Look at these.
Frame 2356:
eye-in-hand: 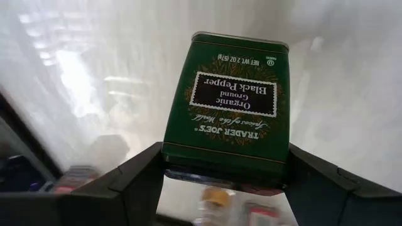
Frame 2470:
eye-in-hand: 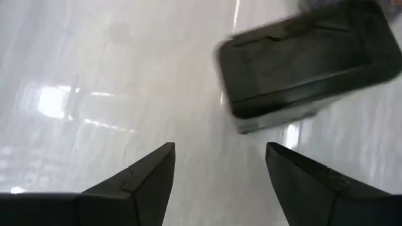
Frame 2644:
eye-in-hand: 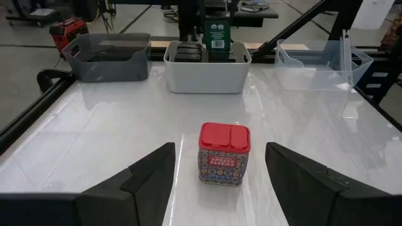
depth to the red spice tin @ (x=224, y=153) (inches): 10
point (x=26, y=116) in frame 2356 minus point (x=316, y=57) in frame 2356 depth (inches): 6
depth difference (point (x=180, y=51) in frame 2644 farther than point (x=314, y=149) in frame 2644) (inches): 4
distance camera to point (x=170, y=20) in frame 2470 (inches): 7
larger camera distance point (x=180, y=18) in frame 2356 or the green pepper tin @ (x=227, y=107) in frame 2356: point (x=180, y=18) in frame 2356
